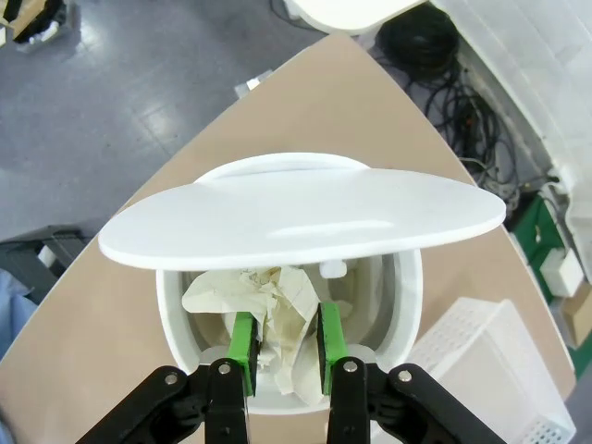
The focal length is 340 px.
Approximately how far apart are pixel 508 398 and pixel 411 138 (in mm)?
339

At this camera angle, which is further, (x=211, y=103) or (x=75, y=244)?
(x=211, y=103)

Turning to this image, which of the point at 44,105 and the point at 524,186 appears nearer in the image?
the point at 44,105

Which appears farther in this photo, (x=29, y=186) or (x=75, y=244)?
(x=29, y=186)

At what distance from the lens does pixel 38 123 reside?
1.051 metres

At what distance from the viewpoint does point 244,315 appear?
0.130m

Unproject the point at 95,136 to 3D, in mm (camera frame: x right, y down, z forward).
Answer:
(-762, -352, 1089)

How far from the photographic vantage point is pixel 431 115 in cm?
121.5

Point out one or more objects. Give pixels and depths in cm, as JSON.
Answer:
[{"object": "white bin", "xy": [407, 288], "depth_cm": 16.7}]

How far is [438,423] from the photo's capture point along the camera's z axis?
0.242 ft

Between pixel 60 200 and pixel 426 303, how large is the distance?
51.47 inches

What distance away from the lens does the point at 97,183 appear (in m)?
1.096

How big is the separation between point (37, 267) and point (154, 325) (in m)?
0.720

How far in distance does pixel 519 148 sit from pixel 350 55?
137.2 centimetres

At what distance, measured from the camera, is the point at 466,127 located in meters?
1.220

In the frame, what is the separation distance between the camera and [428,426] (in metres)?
0.076

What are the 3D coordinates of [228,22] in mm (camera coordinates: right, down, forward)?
(-265, -813, 1135)

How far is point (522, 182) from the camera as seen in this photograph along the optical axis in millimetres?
1261
